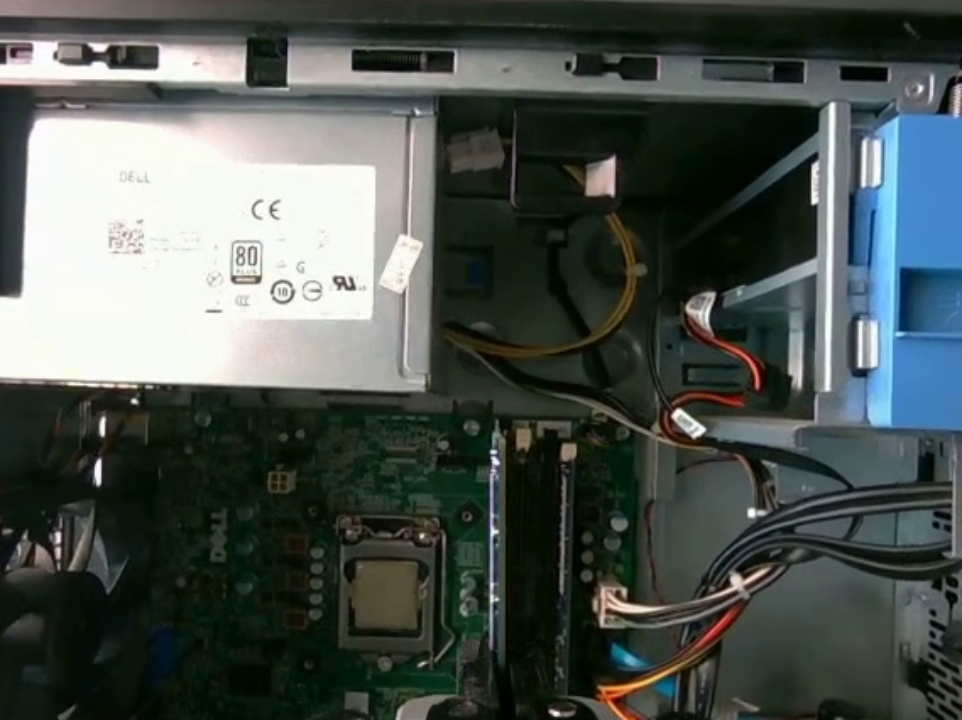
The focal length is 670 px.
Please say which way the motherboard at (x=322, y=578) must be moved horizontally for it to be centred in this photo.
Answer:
Right.
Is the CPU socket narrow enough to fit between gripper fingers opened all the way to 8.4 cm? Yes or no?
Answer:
Yes.
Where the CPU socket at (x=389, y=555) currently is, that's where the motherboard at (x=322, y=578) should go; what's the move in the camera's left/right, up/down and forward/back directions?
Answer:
Right: 3.3 cm, up: 1.2 cm, back: 0.4 cm.
